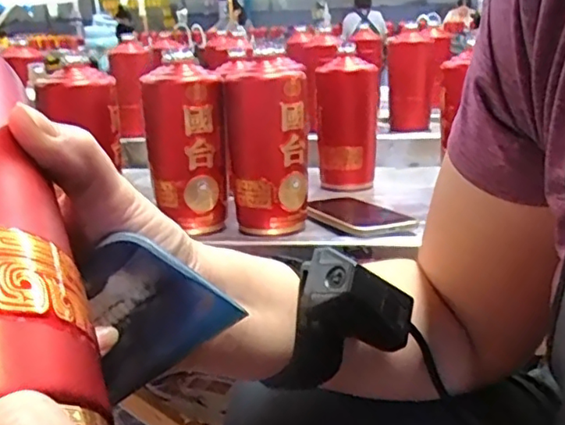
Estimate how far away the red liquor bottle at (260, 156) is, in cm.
63.1
